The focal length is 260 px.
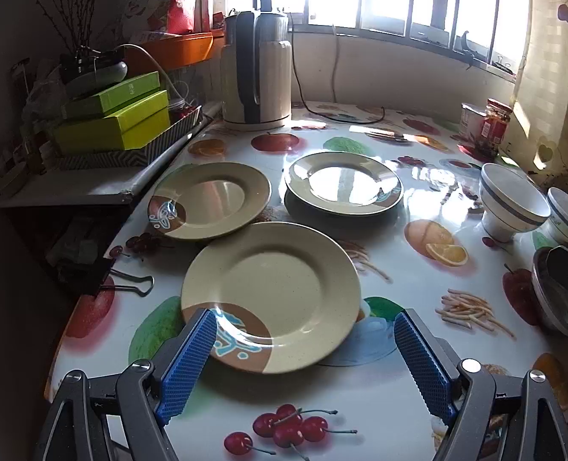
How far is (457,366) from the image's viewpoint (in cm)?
6.3

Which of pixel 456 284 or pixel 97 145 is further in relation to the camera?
pixel 97 145

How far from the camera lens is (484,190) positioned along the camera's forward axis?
0.785 feet

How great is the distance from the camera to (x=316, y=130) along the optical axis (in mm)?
479

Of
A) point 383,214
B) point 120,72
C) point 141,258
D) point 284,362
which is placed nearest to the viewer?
point 284,362

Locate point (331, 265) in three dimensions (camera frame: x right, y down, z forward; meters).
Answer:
(0.042, 0.030, 0.226)

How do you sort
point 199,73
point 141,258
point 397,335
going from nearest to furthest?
1. point 397,335
2. point 141,258
3. point 199,73

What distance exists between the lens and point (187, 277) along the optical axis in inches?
8.45

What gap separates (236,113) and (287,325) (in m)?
0.415

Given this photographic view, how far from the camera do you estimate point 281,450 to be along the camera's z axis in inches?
4.90

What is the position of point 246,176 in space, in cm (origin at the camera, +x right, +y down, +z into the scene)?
(-4.8, -6.9, 32.7)

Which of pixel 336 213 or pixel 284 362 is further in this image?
pixel 336 213

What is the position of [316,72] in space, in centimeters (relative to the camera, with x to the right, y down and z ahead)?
(8.3, -43.7, 62.6)

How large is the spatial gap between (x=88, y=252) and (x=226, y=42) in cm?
60.8

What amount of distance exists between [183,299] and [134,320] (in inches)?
2.24

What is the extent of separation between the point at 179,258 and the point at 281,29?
17.17 inches

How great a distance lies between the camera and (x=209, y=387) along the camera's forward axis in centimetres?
15.8

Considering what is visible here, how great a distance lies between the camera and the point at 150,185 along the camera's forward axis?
40.8 centimetres

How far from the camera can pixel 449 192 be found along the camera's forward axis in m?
0.329

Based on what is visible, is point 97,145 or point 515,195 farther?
point 97,145

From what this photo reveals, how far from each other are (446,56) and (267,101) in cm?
54.6

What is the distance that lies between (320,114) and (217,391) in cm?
57.1

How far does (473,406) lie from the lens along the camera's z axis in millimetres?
44
